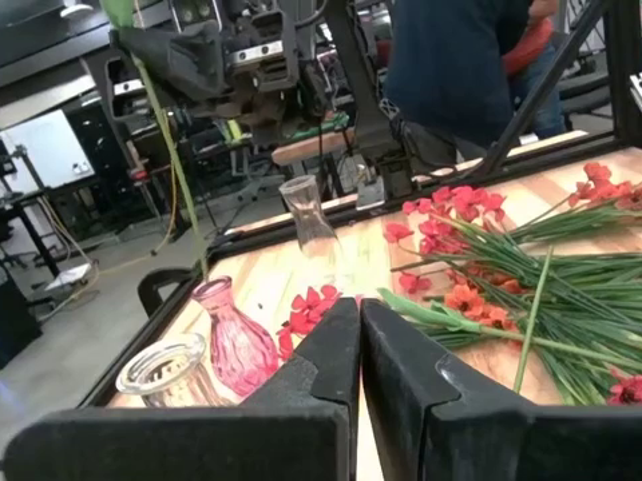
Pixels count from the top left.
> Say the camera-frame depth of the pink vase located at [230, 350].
38.4 centimetres
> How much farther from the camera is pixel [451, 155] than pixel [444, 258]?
46.4 centimetres
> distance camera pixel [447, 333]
37.6 centimetres
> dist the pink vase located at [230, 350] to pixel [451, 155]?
69.1 centimetres
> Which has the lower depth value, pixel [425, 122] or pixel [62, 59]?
pixel [425, 122]
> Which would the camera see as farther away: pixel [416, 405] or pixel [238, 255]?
pixel [238, 255]
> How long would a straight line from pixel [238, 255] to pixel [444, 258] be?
46.7 centimetres
